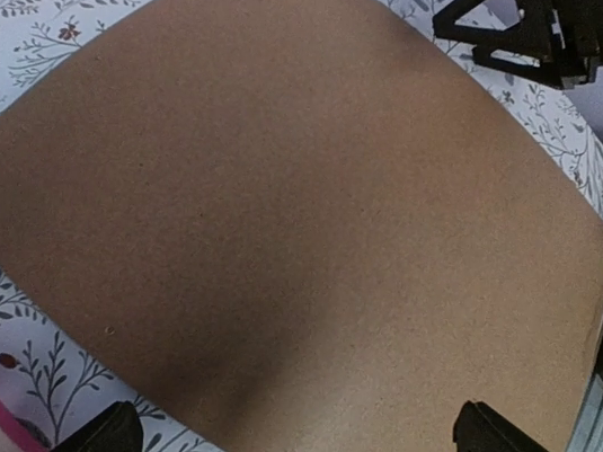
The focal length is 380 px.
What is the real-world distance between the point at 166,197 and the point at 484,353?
19.1 cm

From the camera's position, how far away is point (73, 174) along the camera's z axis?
0.503 ft

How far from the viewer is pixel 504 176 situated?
0.815 feet

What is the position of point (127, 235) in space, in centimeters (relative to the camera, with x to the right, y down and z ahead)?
(-7.5, 0.4, 15.4)

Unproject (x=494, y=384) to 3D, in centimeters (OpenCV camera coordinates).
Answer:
(11.4, 9.3, 19.4)

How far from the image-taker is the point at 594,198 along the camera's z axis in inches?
11.70

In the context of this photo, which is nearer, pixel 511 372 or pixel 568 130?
pixel 511 372

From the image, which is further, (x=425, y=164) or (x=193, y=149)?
(x=425, y=164)

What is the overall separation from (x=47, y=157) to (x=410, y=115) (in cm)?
20.9

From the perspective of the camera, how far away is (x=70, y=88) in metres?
0.165

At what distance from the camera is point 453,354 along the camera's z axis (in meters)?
0.191

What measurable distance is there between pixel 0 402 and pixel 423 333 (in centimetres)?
20.5

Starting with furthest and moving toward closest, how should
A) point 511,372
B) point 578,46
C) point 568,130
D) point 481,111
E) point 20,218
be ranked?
1. point 568,130
2. point 481,111
3. point 511,372
4. point 578,46
5. point 20,218

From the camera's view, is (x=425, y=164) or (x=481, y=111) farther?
(x=481, y=111)

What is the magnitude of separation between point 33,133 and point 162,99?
2.69 inches

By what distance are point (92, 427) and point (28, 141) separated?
0.468 ft

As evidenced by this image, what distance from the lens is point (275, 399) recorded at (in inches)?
6.07

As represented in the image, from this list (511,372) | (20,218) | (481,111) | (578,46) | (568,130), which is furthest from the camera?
(568,130)

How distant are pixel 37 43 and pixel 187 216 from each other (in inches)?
5.71

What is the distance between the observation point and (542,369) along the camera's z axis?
0.691 feet

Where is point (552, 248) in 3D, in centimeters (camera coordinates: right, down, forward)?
(18.9, 1.6, 24.7)

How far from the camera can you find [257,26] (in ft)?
0.706

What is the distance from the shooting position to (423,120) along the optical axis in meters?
0.236
